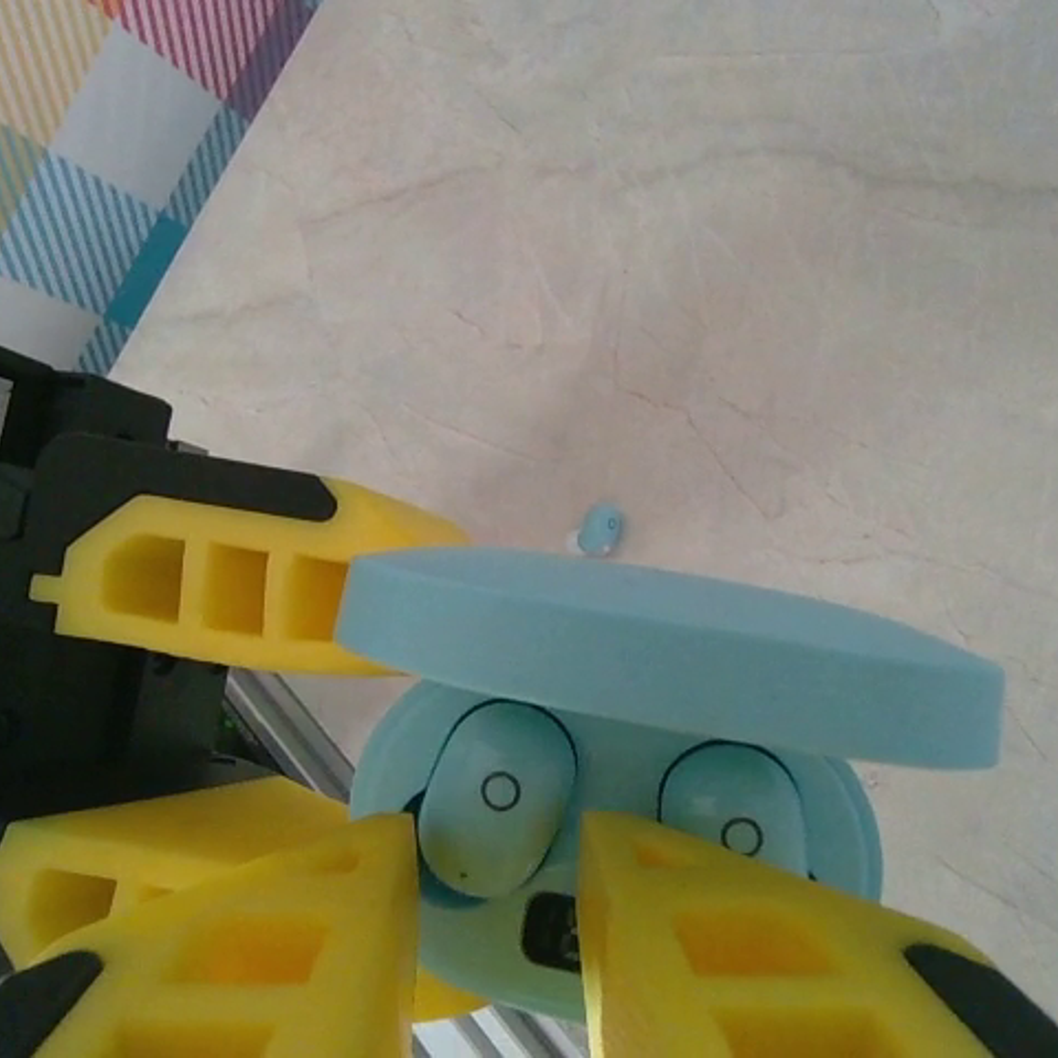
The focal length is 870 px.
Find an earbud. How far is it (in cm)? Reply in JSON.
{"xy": [503, 772], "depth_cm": 9.1}
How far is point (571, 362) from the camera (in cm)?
40.5
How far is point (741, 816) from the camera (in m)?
0.09
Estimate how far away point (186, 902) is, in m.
0.07
